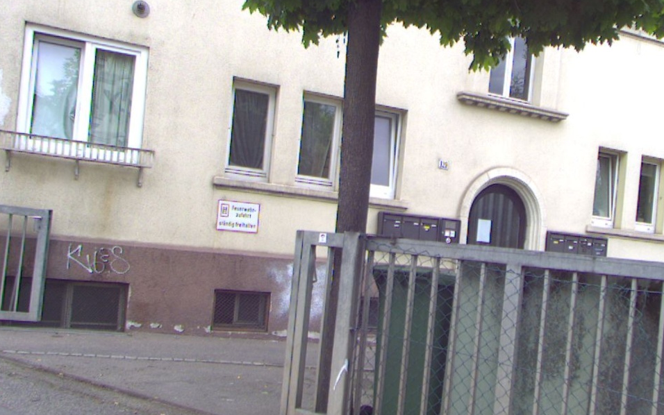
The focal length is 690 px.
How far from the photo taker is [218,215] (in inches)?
317

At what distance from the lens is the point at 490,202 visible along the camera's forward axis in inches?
429

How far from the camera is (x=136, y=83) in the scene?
7.85m

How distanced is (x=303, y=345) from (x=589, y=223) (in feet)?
15.4

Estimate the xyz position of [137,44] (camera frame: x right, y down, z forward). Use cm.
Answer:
(-210, -170, 780)

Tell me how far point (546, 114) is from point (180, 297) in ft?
17.9

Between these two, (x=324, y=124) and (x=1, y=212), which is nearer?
(x=1, y=212)

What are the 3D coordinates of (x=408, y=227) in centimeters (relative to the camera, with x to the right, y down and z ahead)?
(99, 25, 876)

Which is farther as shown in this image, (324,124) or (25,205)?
(324,124)

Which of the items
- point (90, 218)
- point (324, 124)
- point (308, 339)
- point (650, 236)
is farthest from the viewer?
point (650, 236)

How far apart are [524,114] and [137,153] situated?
16.8 feet

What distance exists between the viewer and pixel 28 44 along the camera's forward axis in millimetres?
7480

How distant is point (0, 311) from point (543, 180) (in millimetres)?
6923

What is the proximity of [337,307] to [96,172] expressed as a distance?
4.44 meters

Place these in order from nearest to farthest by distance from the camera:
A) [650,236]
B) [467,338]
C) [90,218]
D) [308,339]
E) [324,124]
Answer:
[467,338], [90,218], [308,339], [324,124], [650,236]

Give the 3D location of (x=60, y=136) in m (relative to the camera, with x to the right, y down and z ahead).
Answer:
(-2.88, -0.72, 7.67)

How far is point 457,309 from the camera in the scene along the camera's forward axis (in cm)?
359

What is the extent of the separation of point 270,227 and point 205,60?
198cm

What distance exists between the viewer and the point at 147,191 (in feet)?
25.6

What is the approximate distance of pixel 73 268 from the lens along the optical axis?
24.4 feet

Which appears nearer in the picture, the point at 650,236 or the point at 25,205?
the point at 25,205

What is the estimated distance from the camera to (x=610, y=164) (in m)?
10.3

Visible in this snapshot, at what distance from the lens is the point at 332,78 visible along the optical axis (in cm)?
854
